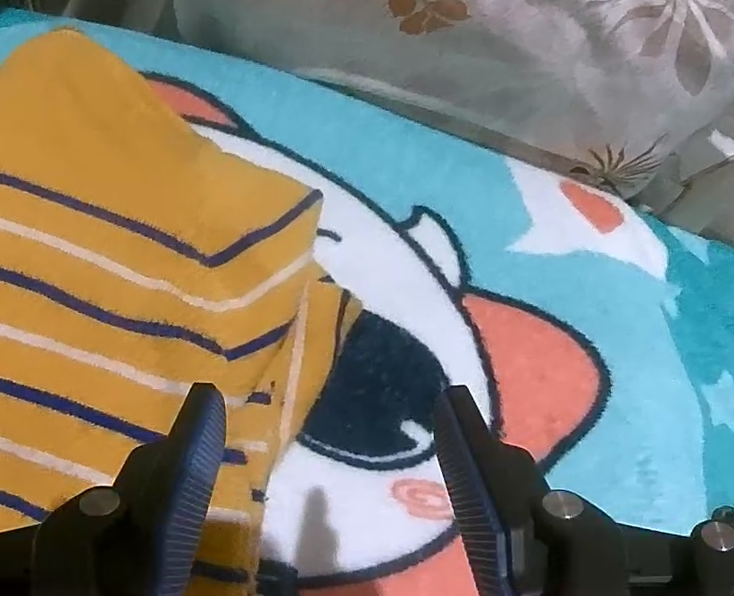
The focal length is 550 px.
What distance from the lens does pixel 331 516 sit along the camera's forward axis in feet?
0.803

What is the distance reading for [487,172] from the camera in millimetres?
385

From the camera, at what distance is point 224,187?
0.252 meters

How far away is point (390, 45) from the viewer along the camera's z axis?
12.95 inches

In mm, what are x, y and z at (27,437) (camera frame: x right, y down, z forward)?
(-120, 53, 166)

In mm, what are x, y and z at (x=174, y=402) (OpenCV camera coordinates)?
(-70, 39, 190)

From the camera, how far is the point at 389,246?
1.079 feet

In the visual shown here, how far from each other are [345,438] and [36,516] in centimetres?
15.0

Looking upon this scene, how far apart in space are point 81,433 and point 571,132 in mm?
361

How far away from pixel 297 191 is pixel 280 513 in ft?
0.539

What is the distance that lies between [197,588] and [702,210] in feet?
1.635

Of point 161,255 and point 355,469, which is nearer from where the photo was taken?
point 161,255

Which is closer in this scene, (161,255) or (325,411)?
(161,255)

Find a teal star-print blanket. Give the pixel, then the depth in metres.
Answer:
[651, 318], 0.372 metres

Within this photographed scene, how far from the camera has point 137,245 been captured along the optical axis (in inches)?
8.36

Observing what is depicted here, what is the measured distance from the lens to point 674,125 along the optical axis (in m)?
0.353

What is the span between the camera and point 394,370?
0.290 meters

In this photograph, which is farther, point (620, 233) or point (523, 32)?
point (620, 233)
